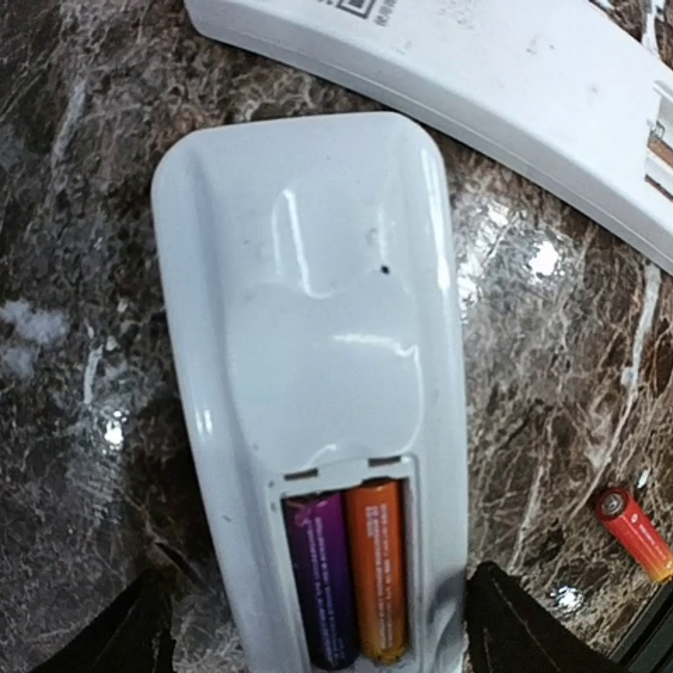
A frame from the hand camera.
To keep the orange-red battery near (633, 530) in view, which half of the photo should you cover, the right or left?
left
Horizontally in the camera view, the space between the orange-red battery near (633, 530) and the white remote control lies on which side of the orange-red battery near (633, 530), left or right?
left
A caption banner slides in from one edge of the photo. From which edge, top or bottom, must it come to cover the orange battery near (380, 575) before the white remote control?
bottom
